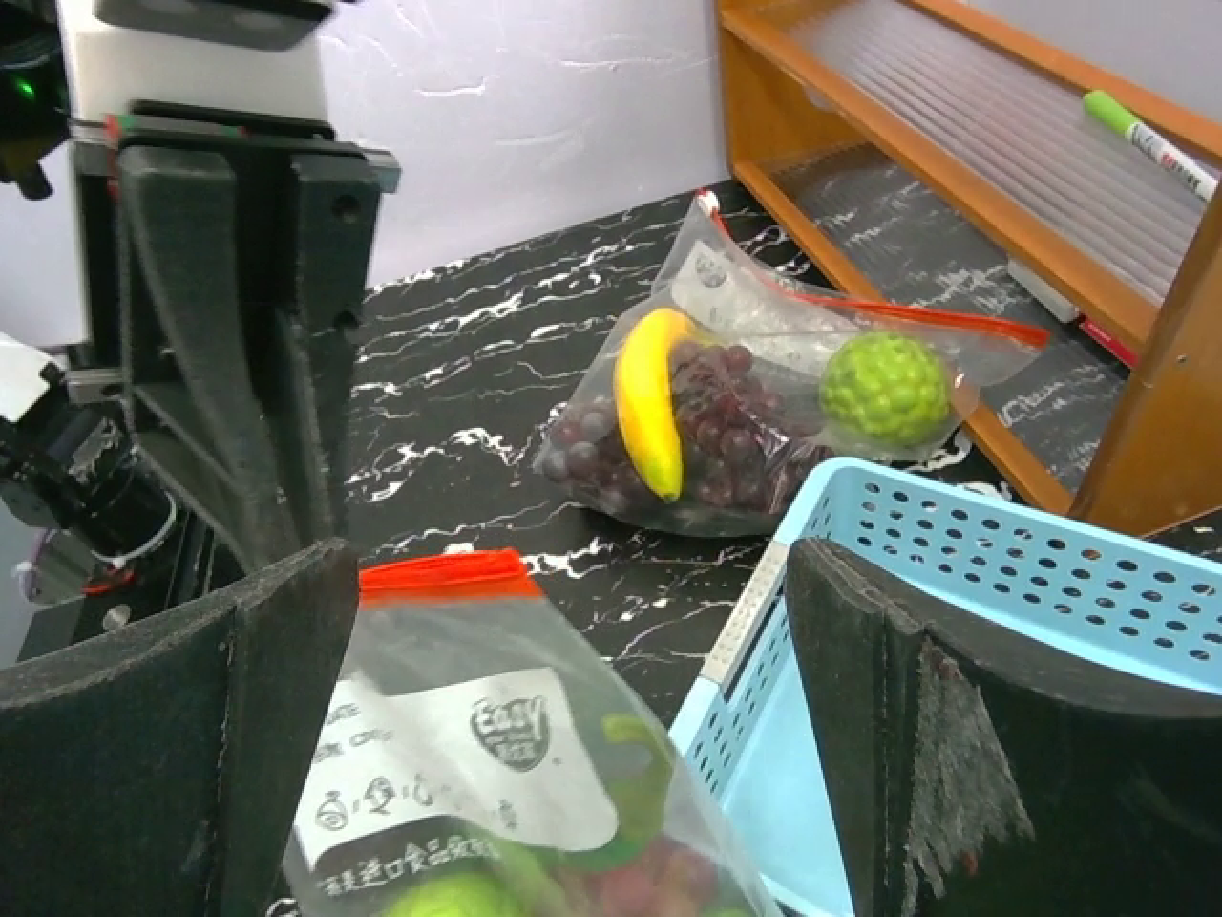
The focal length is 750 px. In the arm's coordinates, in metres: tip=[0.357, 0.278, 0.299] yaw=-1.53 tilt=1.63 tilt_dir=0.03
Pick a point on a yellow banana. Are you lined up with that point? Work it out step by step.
Yellow banana: pixel (642, 367)
Going straight down, the gripper lands at: (690, 897)
Error right in the image ≈ 0.004 m
Error up in the image ≈ 0.272 m
Image right, in the arm's axes = (cos(yaw), sin(yaw)) = (cos(-1.53), sin(-1.53)) = (0.041, -0.999)
Image up, in the arm's axes = (-sin(yaw), cos(yaw)) = (0.999, 0.041)
Move = error right · image right + error up · image up = 0.004 · (0.041, -0.999) + 0.272 · (0.999, 0.041) = (0.272, 0.007) m
Goal = tip + move = (0.357, 0.278) + (0.272, 0.007) = (0.629, 0.285) m
Distance to move = √(0.272² + 0.007²) = 0.272 m
Lined up (within 0.02 m)? 0.272 ≥ 0.02, so no
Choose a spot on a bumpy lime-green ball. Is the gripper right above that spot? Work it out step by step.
Bumpy lime-green ball: pixel (884, 386)
Going straight down, the gripper lands at: (690, 897)
Error right in the image ≈ 0.144 m
Error up in the image ≈ 0.241 m
Image right, in the arm's axes = (cos(yaw), sin(yaw)) = (cos(-1.53), sin(-1.53)) = (0.041, -0.999)
Image up, in the arm's axes = (-sin(yaw), cos(yaw)) = (0.999, 0.041)
Move = error right · image right + error up · image up = 0.144 · (0.041, -0.999) + 0.241 · (0.999, 0.041) = (0.247, -0.134) m
Goal = tip + move = (0.357, 0.278) + (0.247, -0.134) = (0.604, 0.144) m
Distance to move = √(0.247² + (-0.134)²) = 0.281 m
Lined up (within 0.02 m)? 0.281 ≥ 0.02, so no
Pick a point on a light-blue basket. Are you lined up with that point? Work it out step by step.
Light-blue basket: pixel (1127, 602)
Going straight down, the gripper lands at: (690, 897)
Error right in the image ≈ 0.223 m
Error up in the image ≈ 0.099 m
Image right, in the arm's axes = (cos(yaw), sin(yaw)) = (cos(-1.53), sin(-1.53)) = (0.041, -0.999)
Image up, in the arm's axes = (-sin(yaw), cos(yaw)) = (0.999, 0.041)
Move = error right · image right + error up · image up = 0.223 · (0.041, -0.999) + 0.099 · (0.999, 0.041) = (0.108, -0.219) m
Goal = tip + move = (0.357, 0.278) + (0.108, -0.219) = (0.465, 0.059) m
Distance to move = √(0.108² + (-0.219)²) = 0.244 m
Lined up (within 0.02 m)? 0.244 ≥ 0.02, so no
